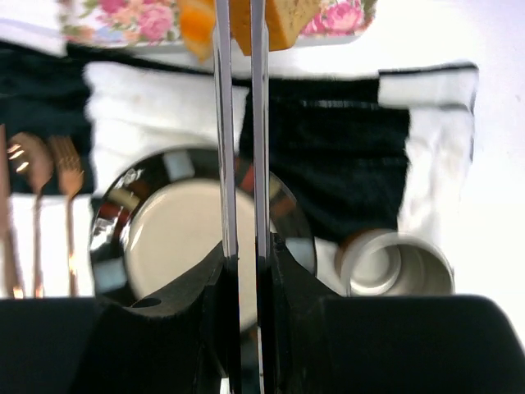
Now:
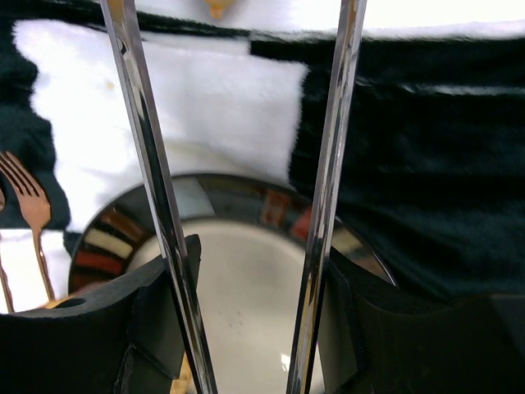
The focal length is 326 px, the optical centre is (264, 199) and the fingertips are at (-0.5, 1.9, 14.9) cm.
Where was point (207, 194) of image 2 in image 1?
[192, 162]
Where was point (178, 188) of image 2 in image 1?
[173, 159]
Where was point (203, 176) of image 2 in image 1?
[190, 150]
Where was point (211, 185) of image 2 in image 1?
[194, 155]
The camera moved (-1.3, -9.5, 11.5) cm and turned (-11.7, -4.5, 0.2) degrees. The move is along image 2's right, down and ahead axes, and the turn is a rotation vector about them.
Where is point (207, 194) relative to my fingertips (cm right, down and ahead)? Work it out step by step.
In image 1: (192, 162)
Lens distortion: small
Without the rotation = (192, 162) rotated by (11.7, 4.5, -0.2) degrees = (216, 93)
Parallax in y = 93 - 194 = -101 px
Pixels from centre = 93 - 199 = -106 px
Depth = (focal length * move down - pixels from centre * move ahead) / parallax = (326 * (-9.5) - (-106) * 11.5) / (-101) = (-3097 - (-1219)) / (-101) = -1878 / (-101) = 18.6 cm
Right of the camera = (x - centre x) * depth / focal length = (207 - 264) * 18.6 / 326 = -3.3 cm
Down from the camera = (y - centre y) * depth / focal length = (194 - 199) * 18.6 / 326 = -0.3 cm
Offset = (right, down, depth) - fingertips = (-3.3, -0.3, 18.6) - (-0.5, 1.9, 14.9) = (-2.8, -2.2, 3.7) cm
Would closing now pinch that exact spot? no
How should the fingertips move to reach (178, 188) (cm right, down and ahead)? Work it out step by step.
In image 1: (173, 159)
Lens distortion: small
Without the rotation = (173, 159) rotated by (11.7, 4.5, -0.2) degrees = (196, 90)
Parallax in y = 90 - 188 = -98 px
Pixels from centre = 90 - 199 = -109 px
Depth = (focal length * move down - pixels from centre * move ahead) / parallax = (326 * (-9.5) - (-109) * 11.5) / (-98) = (-3097 - (-1253.5)) / (-98) = -1843.5 / (-98) = 18.8 cm
Right of the camera = (x - centre x) * depth / focal length = (178 - 264) * 18.8 / 326 = -5.0 cm
Down from the camera = (y - centre y) * depth / focal length = (188 - 199) * 18.8 / 326 = -0.6 cm
Offset = (right, down, depth) - fingertips = (-5.0, -0.6, 18.8) - (-0.5, 1.9, 14.9) = (-4.5, -2.5, 3.9) cm
Would closing now pinch that exact spot? no
